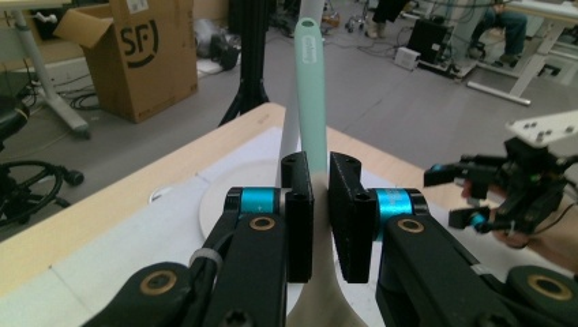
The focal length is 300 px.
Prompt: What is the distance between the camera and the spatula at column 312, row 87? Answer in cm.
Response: 13 centimetres

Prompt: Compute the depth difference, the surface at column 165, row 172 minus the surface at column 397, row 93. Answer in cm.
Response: -207 centimetres

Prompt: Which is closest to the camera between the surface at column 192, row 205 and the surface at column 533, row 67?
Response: The surface at column 192, row 205

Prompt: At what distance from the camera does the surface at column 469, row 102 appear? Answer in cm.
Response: 257 centimetres

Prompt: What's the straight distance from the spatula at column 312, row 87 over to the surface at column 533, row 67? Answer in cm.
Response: 339 centimetres

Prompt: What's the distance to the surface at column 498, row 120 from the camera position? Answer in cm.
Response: 235 centimetres

